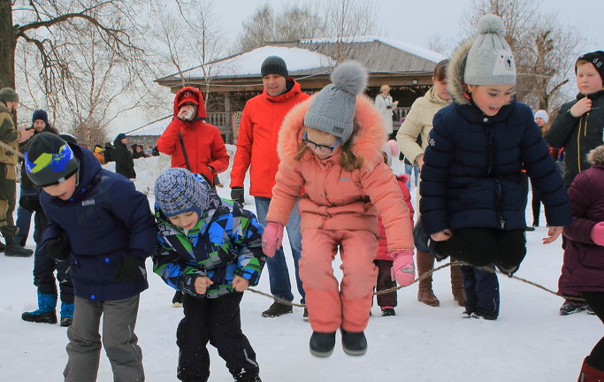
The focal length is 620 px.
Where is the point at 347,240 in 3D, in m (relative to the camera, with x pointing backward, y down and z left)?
(-3.51, 0.28, -0.26)

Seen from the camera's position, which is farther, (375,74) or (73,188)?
(375,74)

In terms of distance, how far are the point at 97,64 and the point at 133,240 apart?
21894 mm

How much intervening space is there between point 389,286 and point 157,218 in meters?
3.13

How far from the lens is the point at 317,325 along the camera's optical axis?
11.1 ft

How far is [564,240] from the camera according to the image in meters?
3.67

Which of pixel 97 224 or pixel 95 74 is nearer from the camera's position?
pixel 97 224

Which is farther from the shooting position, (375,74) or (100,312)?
(375,74)

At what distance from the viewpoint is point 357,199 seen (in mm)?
3545

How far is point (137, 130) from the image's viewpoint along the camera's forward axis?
131ft

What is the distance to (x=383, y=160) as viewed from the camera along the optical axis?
11.9 ft

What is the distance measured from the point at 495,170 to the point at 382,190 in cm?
68

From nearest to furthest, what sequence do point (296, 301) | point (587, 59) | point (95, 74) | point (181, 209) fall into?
point (181, 209), point (587, 59), point (296, 301), point (95, 74)

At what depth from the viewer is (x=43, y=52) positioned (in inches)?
854

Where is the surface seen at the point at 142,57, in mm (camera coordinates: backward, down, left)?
(-21946, -4552, 5434)

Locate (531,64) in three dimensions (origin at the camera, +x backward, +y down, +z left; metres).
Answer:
(-27.46, -5.63, -10.19)

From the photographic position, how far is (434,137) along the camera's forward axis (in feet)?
11.7

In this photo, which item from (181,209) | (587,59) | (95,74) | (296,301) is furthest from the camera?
(95,74)

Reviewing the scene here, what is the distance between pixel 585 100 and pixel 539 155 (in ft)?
6.64

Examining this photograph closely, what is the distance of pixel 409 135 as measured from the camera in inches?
238

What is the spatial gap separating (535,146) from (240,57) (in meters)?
27.7

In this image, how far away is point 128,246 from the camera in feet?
11.6

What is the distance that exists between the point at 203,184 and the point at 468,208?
1504 mm
